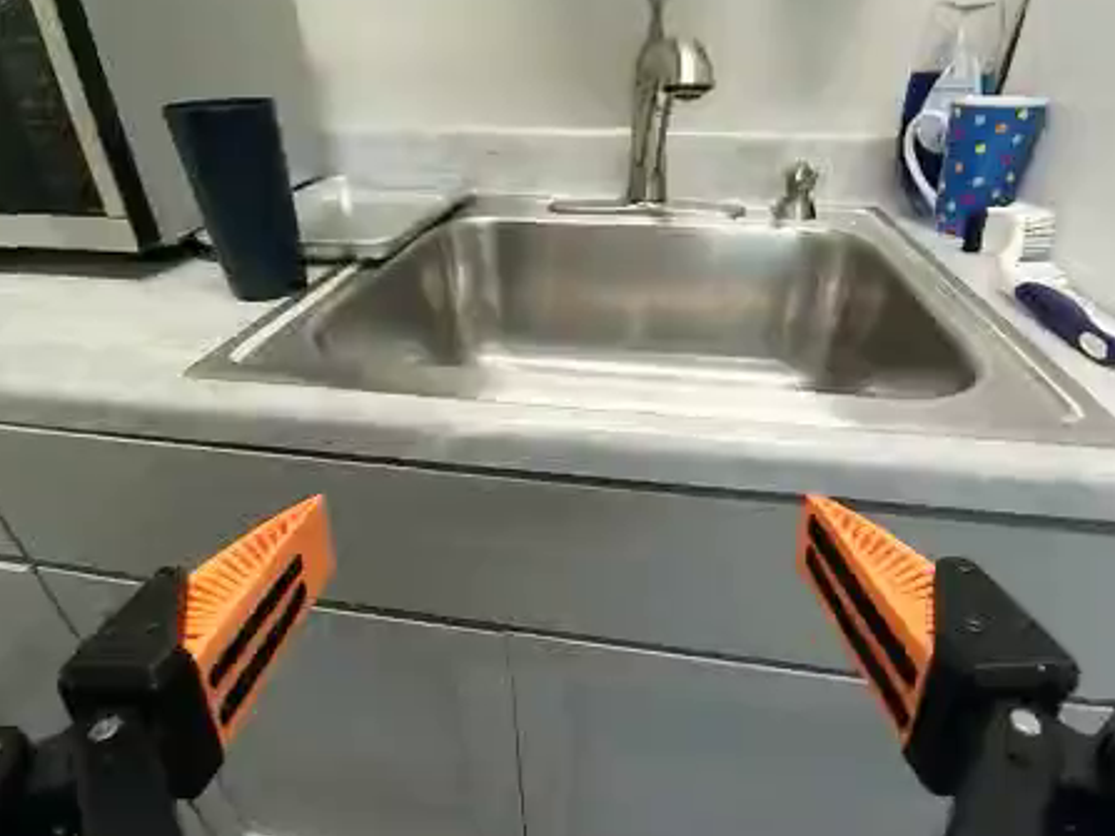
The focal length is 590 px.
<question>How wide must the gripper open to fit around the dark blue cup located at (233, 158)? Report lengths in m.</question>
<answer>0.076 m wide.</answer>
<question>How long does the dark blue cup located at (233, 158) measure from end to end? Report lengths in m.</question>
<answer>Somewhere around 0.167 m.</answer>
